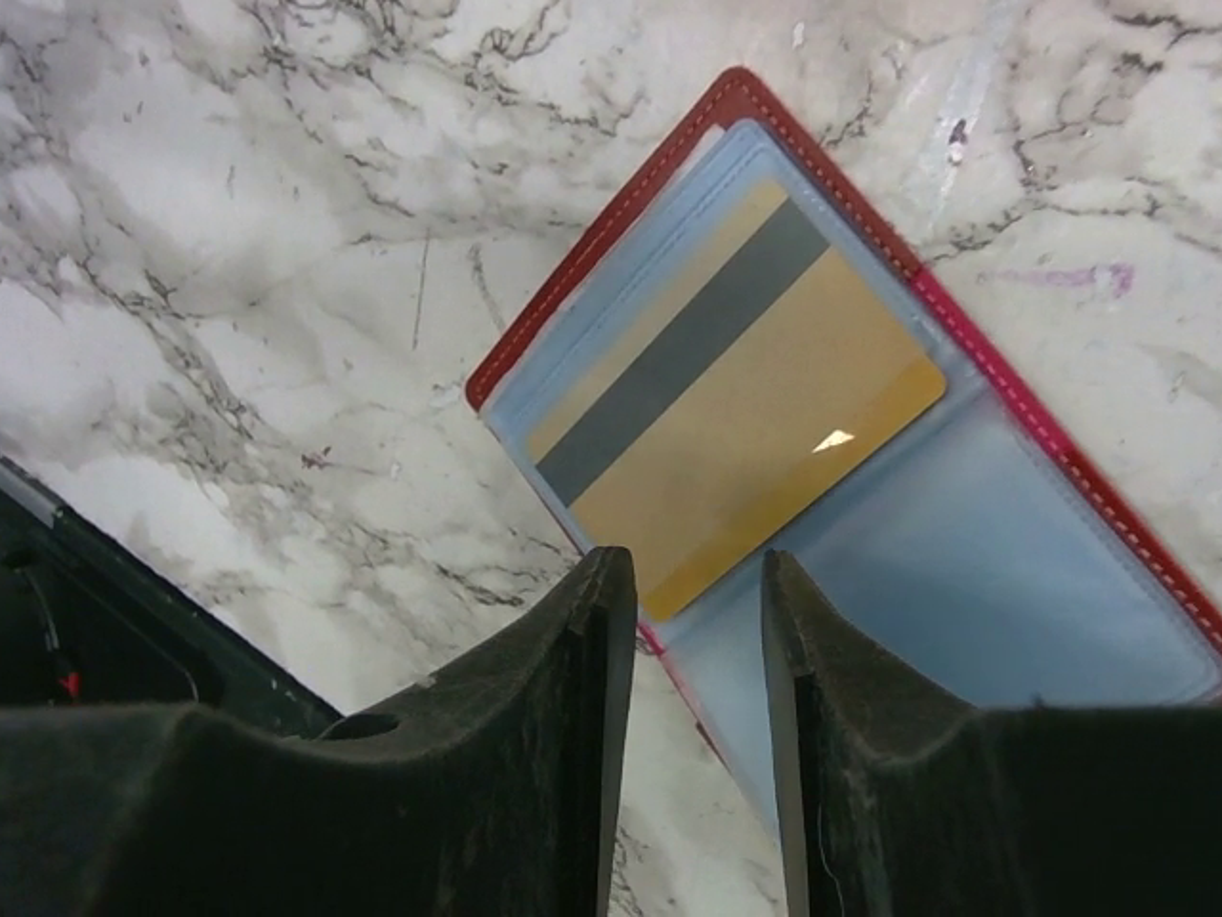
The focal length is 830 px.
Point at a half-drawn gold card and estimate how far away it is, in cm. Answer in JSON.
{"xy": [768, 373], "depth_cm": 17.2}
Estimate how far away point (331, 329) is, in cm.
23.6
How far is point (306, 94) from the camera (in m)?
0.227
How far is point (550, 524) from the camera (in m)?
0.211
